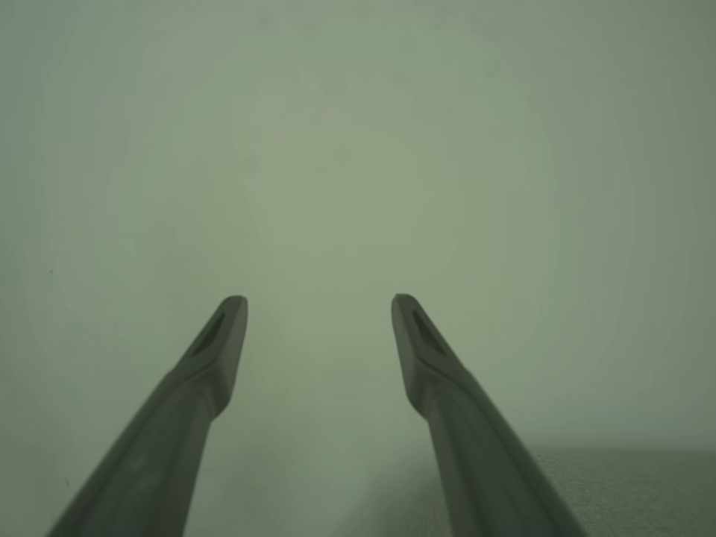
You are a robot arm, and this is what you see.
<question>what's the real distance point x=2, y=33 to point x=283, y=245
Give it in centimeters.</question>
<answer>It's about 29.2 cm.</answer>
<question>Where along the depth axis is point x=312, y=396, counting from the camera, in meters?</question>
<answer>Close to 0.344 m.</answer>
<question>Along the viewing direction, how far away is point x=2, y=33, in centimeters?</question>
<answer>Estimated at 28.3 cm.</answer>
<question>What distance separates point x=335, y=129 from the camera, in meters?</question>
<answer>I'd estimate 0.296 m.</answer>
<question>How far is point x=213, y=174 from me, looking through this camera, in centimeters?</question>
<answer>About 30.4 cm from the camera.</answer>
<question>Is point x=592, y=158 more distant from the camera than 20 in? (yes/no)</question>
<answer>no</answer>
